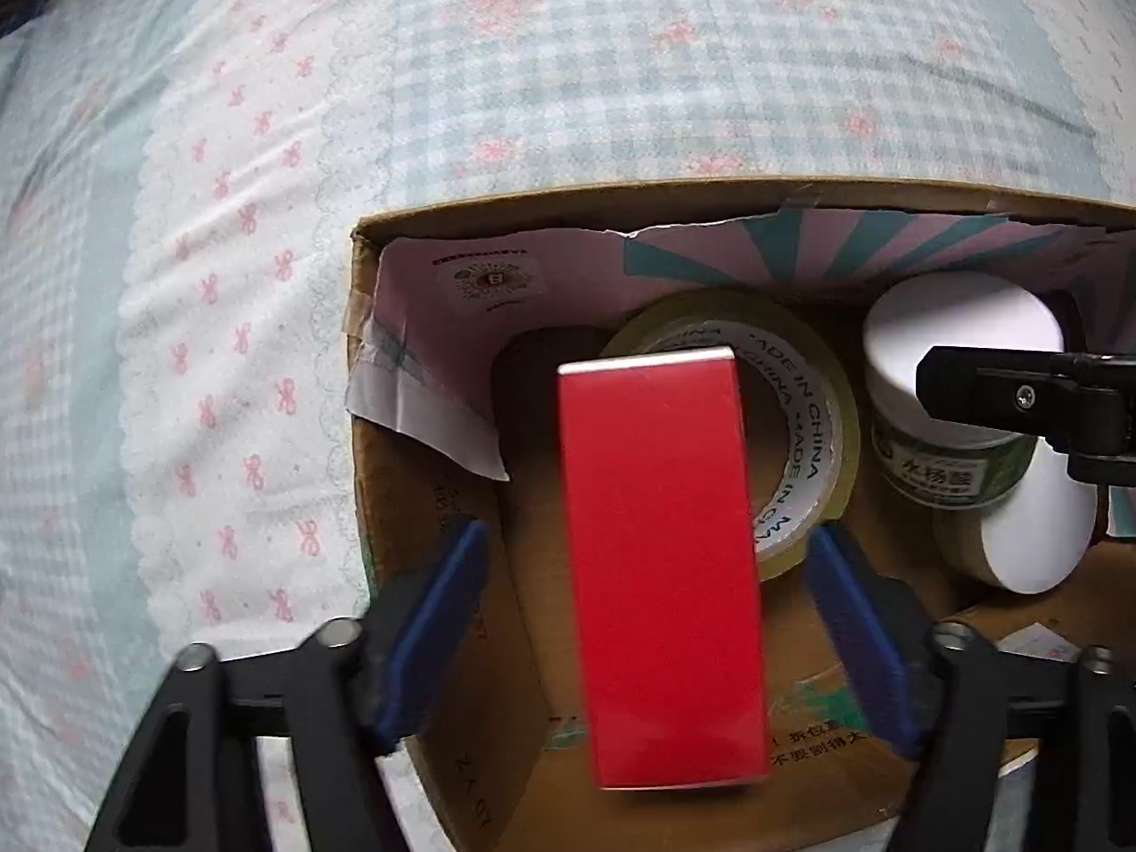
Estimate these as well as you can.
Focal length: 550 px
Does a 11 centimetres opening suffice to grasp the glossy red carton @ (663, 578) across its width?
yes
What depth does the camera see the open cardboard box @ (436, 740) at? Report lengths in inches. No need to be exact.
4 inches or so.
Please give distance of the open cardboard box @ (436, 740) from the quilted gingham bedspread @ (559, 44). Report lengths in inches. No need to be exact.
approx 11 inches
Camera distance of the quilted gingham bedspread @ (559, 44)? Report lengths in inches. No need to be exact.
Looks like 9 inches.
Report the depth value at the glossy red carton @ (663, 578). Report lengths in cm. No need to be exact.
The depth is 12 centimetres.
